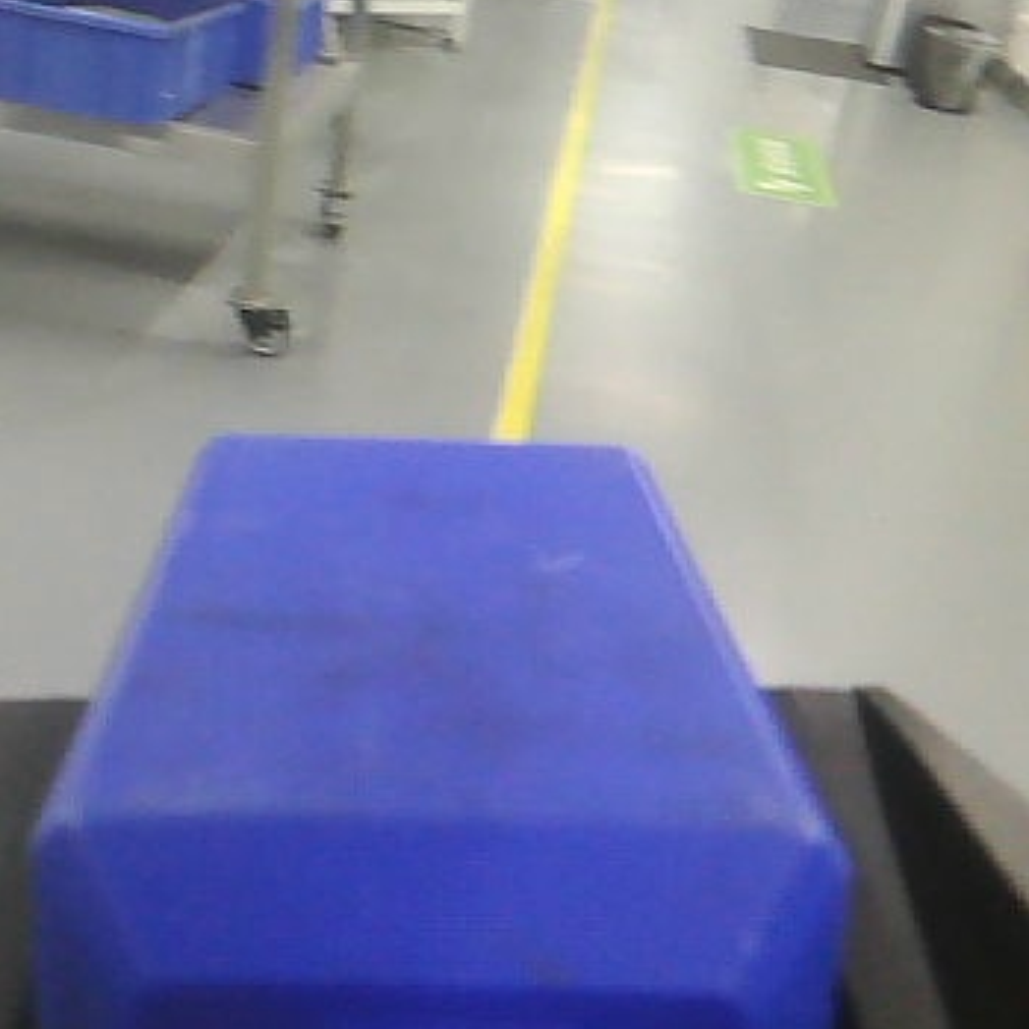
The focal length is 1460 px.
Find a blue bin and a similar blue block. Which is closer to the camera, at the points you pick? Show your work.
Blue bin: at (434, 847), depth ≈ 7.6 cm
Similar blue block: at (95, 42), depth ≈ 232.9 cm
Depths: 7.6 < 232.9
Closer: blue bin
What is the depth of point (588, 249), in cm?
320.8
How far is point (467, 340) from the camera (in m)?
2.691
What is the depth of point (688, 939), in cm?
7.2
